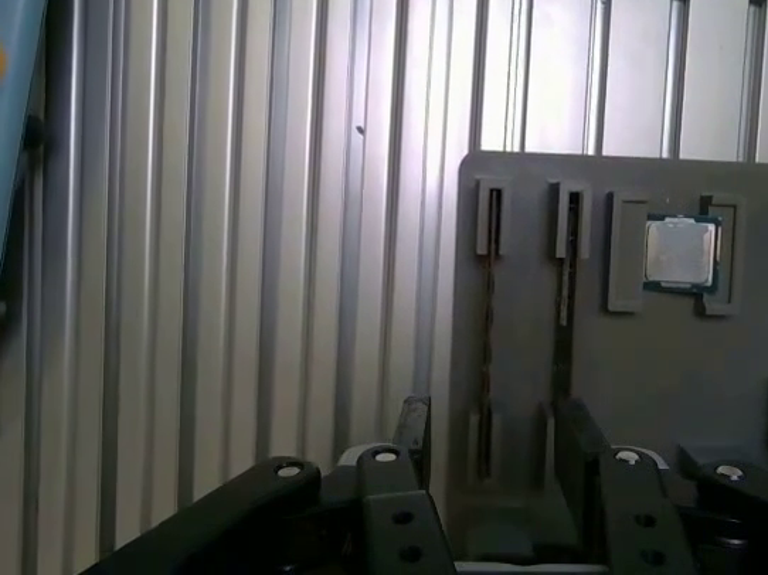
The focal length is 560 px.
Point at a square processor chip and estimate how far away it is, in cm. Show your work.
Pixel: (682, 242)
Endpoints: (644, 252), (718, 255)
Apparent size = √((718 − 644)² + (255 − 252)²) = 74 px
Real size ≈ 3.4 cm
Depth = focal length × real size / apparent size = 560 × 3.4 / 74 = 25.7 cm
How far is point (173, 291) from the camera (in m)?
0.282
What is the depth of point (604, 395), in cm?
27.9
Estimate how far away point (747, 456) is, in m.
0.278
